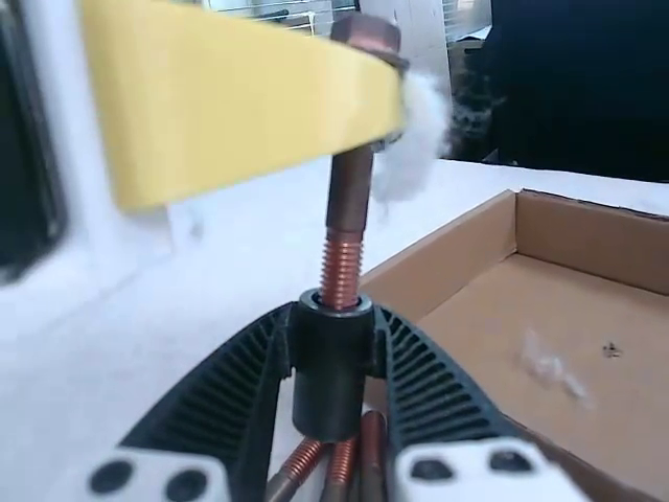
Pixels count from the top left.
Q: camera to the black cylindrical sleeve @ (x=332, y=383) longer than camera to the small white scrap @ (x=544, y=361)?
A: No.
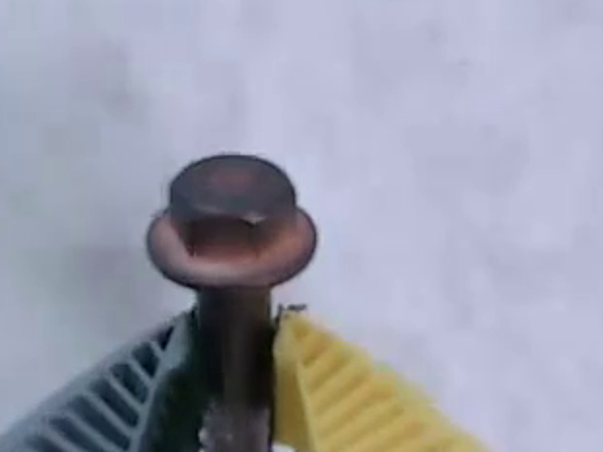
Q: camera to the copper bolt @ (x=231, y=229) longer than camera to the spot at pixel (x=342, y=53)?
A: No.
